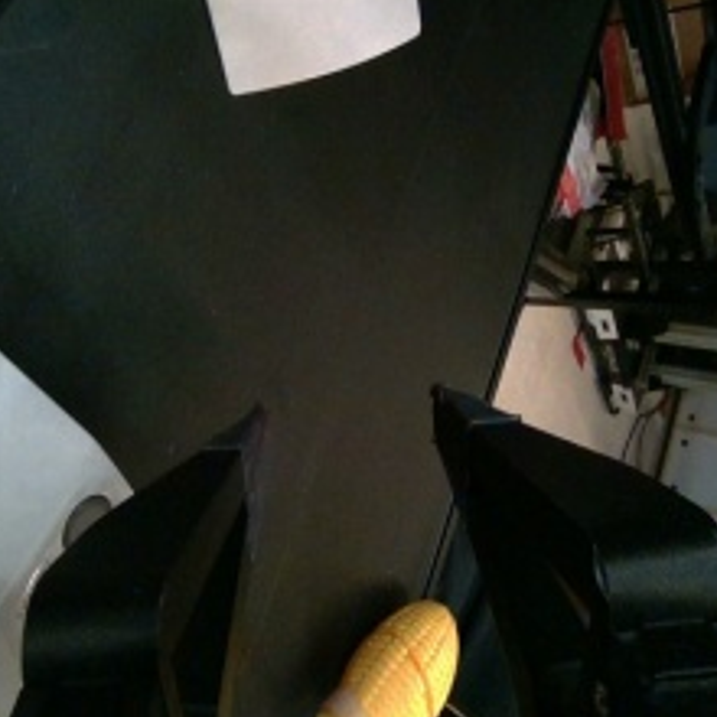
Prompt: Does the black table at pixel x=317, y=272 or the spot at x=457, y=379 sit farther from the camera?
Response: spot at x=457, y=379

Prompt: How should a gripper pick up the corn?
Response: Close the jaws gently across its narrow width, near the middle, so it doesn't roll or slip.

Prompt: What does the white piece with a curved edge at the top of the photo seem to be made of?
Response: Paper or thin card

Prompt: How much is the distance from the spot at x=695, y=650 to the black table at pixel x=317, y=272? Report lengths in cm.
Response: 16.6

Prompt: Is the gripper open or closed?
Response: The gripper is open, with a clear gap between its two black fingers.

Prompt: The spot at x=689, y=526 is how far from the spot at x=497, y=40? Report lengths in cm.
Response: 26.6

